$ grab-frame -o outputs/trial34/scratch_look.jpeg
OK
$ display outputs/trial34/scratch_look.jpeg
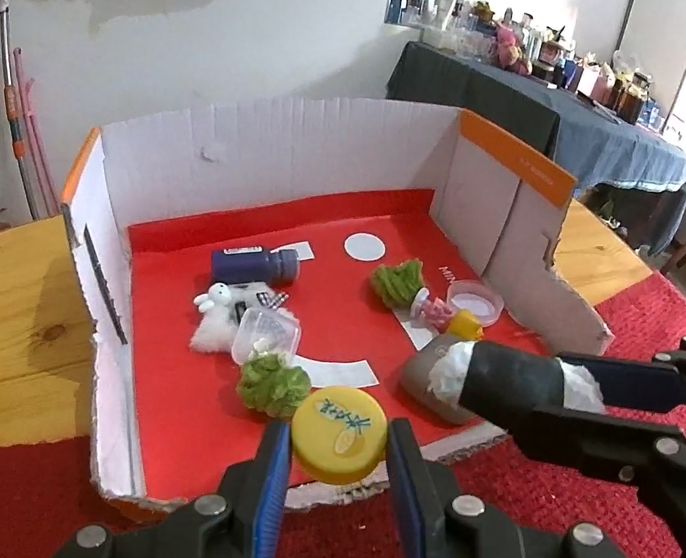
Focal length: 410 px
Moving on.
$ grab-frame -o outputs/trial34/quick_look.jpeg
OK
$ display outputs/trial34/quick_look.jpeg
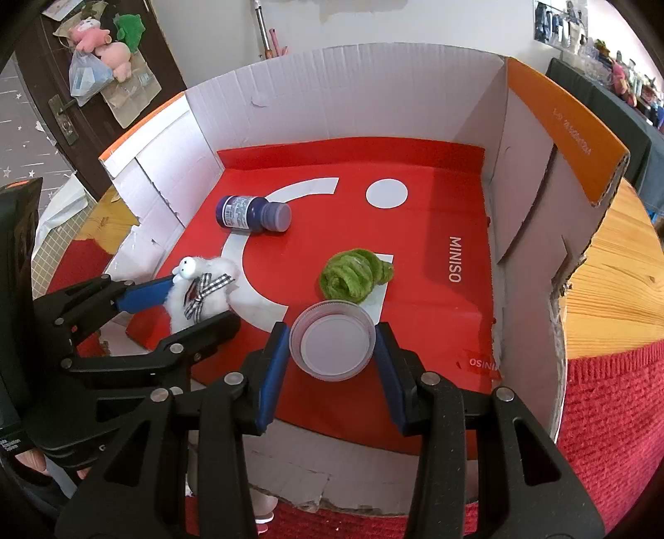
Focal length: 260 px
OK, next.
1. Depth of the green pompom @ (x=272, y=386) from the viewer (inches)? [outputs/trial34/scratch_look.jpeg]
7.2 inches
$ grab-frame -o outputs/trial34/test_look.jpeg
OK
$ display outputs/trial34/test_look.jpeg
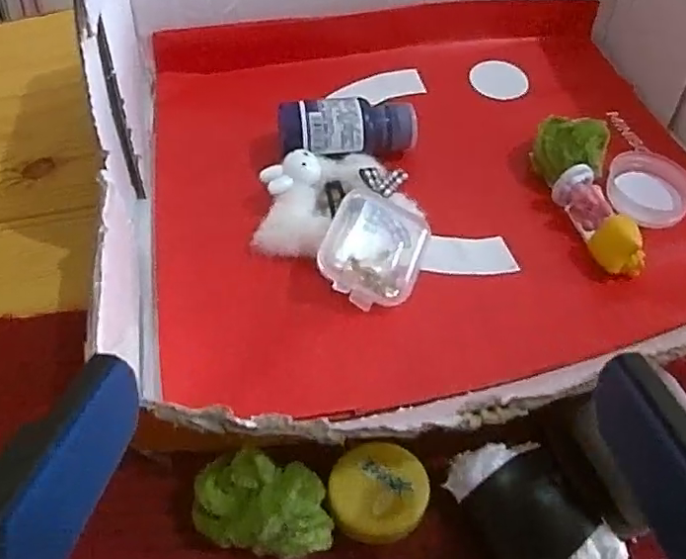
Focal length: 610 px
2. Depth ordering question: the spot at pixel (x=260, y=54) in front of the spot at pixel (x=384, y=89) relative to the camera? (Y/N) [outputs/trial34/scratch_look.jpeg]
Y
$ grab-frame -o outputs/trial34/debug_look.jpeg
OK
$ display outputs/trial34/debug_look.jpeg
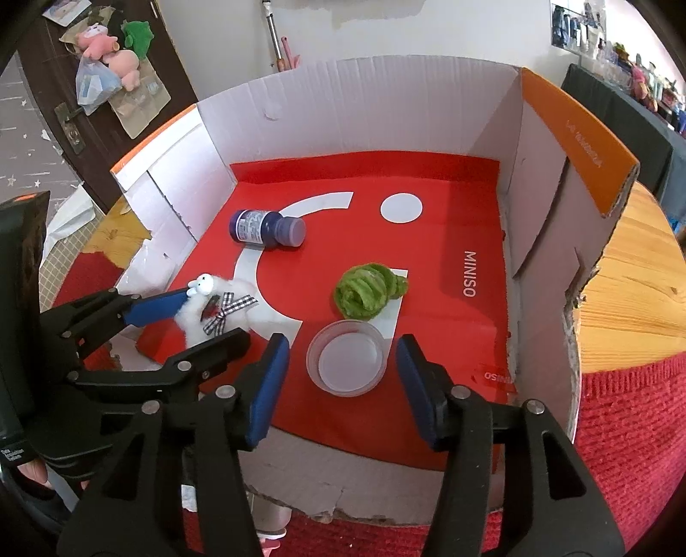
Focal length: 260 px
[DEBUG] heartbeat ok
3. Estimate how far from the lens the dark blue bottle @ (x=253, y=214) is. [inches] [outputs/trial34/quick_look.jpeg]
6.8 inches
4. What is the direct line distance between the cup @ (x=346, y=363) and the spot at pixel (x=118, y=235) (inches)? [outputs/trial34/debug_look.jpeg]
16.6 inches
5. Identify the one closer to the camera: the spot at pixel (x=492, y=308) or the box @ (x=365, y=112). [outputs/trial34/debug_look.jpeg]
the spot at pixel (x=492, y=308)
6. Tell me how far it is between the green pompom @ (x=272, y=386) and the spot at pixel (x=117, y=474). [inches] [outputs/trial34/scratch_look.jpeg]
3.3 inches
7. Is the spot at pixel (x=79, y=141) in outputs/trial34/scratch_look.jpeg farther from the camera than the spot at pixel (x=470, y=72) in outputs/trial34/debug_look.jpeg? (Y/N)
Y
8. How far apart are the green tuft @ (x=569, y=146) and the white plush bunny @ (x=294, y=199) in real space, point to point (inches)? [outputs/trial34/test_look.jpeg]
4.6 inches
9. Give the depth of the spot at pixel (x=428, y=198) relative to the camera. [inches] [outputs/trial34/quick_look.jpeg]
6.9 inches
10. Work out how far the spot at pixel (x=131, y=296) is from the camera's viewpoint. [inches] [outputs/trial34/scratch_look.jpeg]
9.7 inches
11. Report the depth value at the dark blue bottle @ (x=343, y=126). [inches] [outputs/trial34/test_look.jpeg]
9.4 inches
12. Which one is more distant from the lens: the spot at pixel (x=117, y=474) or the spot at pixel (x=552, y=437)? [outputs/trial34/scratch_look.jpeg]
the spot at pixel (x=117, y=474)
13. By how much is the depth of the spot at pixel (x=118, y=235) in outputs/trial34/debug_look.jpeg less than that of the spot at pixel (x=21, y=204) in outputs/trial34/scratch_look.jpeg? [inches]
26.0 inches
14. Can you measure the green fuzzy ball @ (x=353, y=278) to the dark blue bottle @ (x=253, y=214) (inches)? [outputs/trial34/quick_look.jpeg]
3.6 inches
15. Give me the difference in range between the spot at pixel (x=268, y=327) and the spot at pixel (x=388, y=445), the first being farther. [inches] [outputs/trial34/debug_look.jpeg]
2.2 inches
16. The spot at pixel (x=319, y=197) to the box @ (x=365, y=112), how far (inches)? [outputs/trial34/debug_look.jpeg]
3.3 inches
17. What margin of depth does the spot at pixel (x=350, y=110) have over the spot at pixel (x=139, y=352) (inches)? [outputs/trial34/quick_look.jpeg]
1.3 inches
